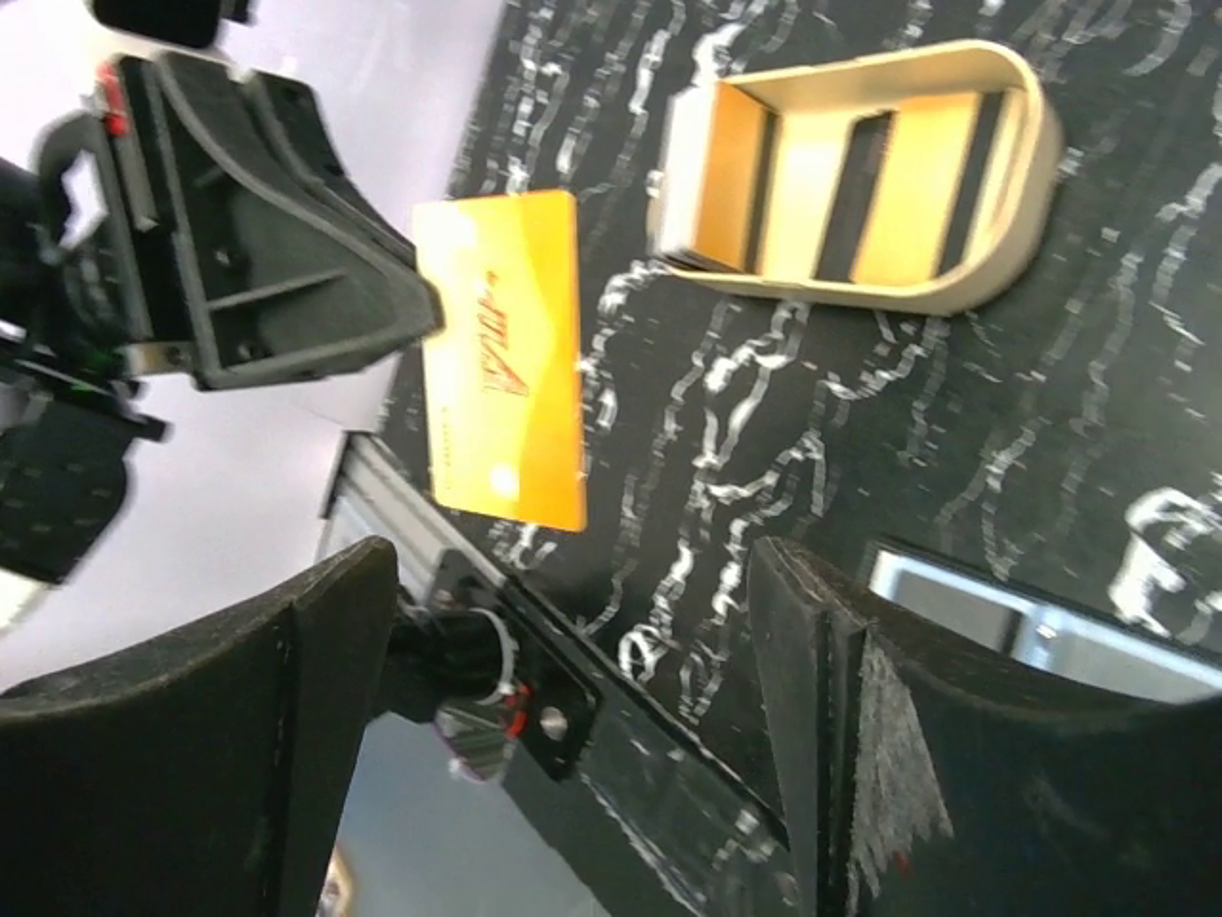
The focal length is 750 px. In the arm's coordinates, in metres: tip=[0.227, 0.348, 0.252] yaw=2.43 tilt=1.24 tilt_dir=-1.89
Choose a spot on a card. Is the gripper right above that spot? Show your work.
Card: at (499, 256)
Going straight down, the gripper lands at: (998, 576)
Gap right in the image: about -0.035 m
Gap up in the image: about 0.077 m
Image right, in the arm's axes = (cos(yaw), sin(yaw)) = (cos(2.43), sin(2.43)) = (-0.757, 0.653)
Image up, in the arm's axes = (-sin(yaw), cos(yaw)) = (-0.653, -0.757)
Move = gap right * image right + gap up * image up = -0.035 * (-0.757, 0.653) + 0.077 * (-0.653, -0.757) = (-0.024, -0.081) m
New position = tip + move = (0.227, 0.348) + (-0.024, -0.081) = (0.203, 0.267) m
Distance to move = sqrt((-0.024)^2 + (-0.081)^2) = 0.084 m
Lined up (within 0.02 m)? 0.084 >= 0.02, so no
